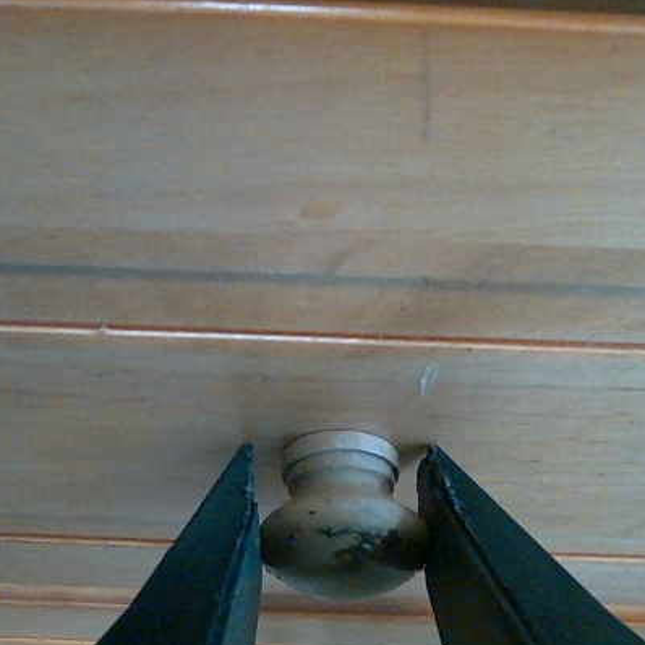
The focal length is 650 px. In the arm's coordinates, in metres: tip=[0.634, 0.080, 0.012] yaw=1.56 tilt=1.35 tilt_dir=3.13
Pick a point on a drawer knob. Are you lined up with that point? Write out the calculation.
Drawer knob: pixel (344, 517)
Going straight down, the gripper lands at: (322, 456)
Gap right in the image ≈ 0.002 m
Gap up in the image ≈ -0.014 m
Image right, in the arm's axes = (cos(yaw), sin(yaw)) = (cos(1.56), sin(1.56)) = (0.011, 1.000)
Image up, in the arm's axes = (-sin(yaw), cos(yaw)) = (-1.000, 0.011)
Move = gap right × image right + gap up × image up = 0.002 × (0.011, 1.000) + (-0.014) × (-1.000, 0.011) = (0.014, 0.002) m
New position = tip + move = (0.634, 0.080) + (0.014, 0.002) = (0.648, 0.082) m
Distance to move = √(0.014² + 0.002²) = 0.014 m
Lined up (within 0.02 m)? 0.014 < 0.02, so yes
